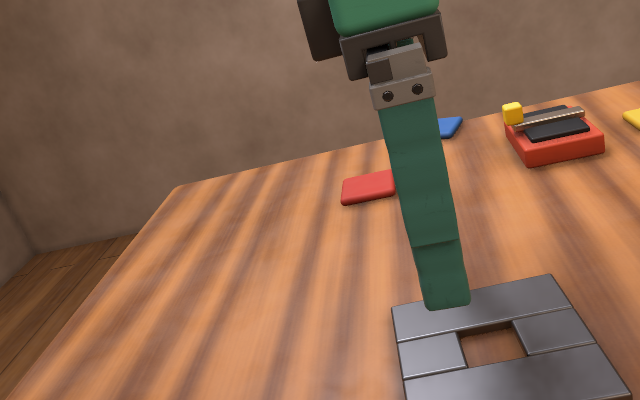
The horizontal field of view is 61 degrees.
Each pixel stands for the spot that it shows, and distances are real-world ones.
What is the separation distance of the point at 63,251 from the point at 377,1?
113.92 inches

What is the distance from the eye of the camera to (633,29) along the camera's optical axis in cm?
212.5

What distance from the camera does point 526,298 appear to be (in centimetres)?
36.3

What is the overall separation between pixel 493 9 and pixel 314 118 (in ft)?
2.769

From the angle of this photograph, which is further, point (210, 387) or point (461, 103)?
point (461, 103)

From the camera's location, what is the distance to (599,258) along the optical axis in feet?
1.288

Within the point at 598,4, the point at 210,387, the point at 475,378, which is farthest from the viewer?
the point at 598,4

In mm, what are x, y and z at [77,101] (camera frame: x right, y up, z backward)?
(-1093, 444, -2462)

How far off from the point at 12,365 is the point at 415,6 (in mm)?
2132

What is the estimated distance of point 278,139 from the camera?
245.4cm

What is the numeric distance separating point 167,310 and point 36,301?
2164 millimetres

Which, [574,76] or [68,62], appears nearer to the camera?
[574,76]

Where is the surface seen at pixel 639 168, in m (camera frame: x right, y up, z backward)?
(0.287, 0.028, -0.491)

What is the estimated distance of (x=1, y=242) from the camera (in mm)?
2643

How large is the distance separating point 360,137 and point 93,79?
1.206 meters

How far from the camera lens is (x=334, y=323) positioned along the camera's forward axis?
0.409 meters

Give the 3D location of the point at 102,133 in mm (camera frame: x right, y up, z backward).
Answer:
(-1003, 307, -2519)

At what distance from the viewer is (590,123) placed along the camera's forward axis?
1.817 feet

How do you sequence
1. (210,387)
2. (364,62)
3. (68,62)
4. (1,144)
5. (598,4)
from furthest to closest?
(1,144), (68,62), (598,4), (210,387), (364,62)

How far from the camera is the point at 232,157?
2512mm

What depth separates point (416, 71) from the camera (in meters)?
0.236

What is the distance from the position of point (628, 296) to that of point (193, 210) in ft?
1.653
